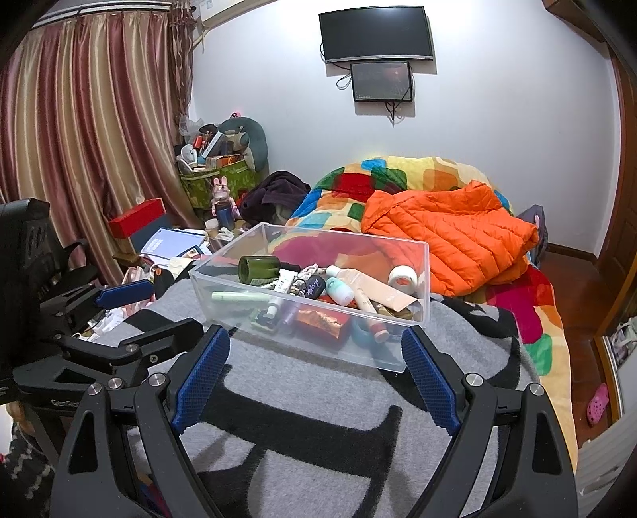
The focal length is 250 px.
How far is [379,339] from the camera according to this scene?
0.666 ft

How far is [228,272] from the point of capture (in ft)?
1.068

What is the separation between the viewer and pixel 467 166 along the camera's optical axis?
0.780 metres

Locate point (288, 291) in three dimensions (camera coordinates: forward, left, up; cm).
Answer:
(30.4, 3.1, -3.3)

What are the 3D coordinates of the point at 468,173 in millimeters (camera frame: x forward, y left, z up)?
(758, -594, 348)

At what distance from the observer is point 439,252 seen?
0.481 meters

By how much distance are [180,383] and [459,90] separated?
1842 mm

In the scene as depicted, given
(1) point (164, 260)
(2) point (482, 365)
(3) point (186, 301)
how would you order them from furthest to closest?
(1) point (164, 260)
(3) point (186, 301)
(2) point (482, 365)

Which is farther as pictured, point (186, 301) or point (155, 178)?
point (155, 178)

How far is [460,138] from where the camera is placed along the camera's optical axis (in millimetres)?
1275

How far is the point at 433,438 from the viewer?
15.0cm

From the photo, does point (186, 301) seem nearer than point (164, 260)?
Yes

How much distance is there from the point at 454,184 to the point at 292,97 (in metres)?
1.417

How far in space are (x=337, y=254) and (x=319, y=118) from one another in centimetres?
161.9

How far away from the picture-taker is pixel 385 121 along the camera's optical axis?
1.432 metres

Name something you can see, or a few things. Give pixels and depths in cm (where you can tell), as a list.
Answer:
- white tape roll [403, 277]: 30.3 cm
- clear plastic bin [423, 279]
- dark green bottle [259, 267]: 32.8 cm

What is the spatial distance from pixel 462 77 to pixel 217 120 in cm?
201.0

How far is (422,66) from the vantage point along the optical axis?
1.091m
